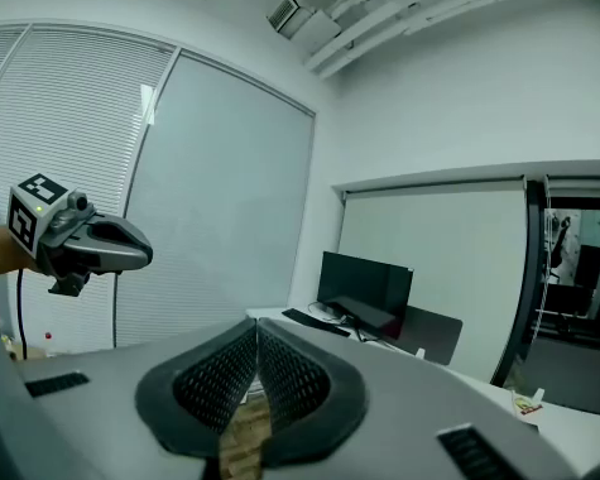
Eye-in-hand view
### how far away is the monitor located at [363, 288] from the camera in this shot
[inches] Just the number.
43.1

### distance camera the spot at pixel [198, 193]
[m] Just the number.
0.948

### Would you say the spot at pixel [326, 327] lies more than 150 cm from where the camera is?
No.

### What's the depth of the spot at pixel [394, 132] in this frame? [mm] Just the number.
1217

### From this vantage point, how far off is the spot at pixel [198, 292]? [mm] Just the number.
1000

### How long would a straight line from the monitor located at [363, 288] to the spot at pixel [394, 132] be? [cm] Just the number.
107.9

